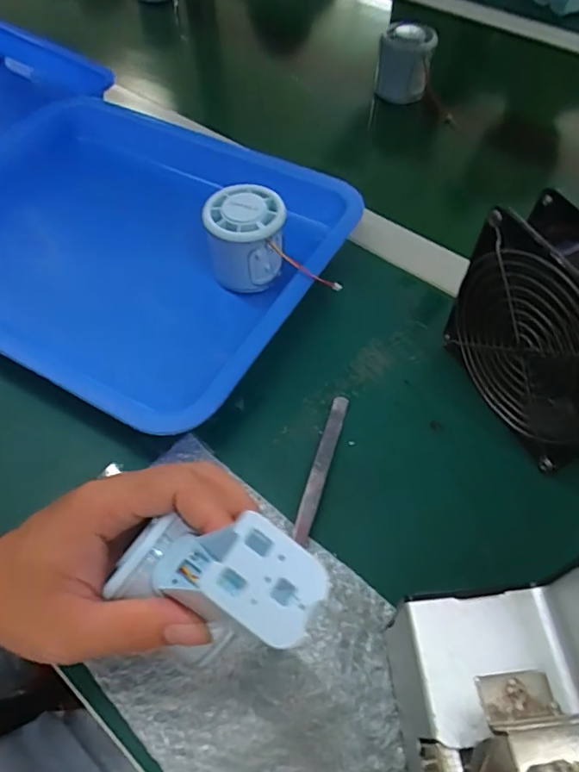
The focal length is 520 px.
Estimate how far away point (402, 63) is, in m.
0.508
